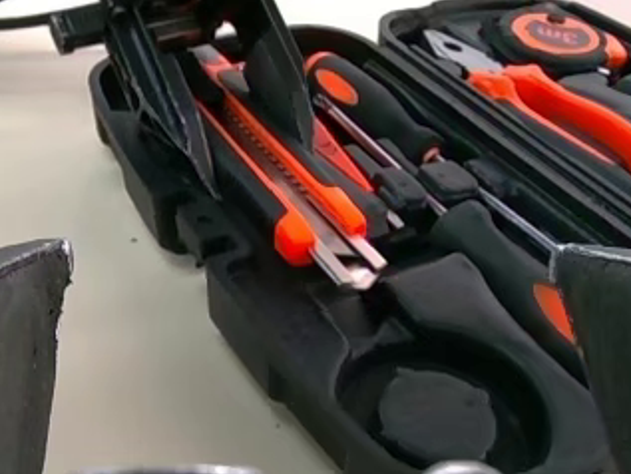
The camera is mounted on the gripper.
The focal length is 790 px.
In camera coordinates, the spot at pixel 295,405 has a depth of 21.3 centimeters.
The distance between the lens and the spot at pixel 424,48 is 40.5 centimeters.
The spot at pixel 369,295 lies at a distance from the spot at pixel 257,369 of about 4.2 centimeters.
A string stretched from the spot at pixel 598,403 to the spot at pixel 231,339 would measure 15.4 centimeters.
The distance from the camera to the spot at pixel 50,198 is 29.0 centimeters.
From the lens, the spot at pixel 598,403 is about 9.5 centimeters away.
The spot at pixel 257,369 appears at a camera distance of 22.6 centimeters.
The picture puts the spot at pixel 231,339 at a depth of 23.7 centimeters.
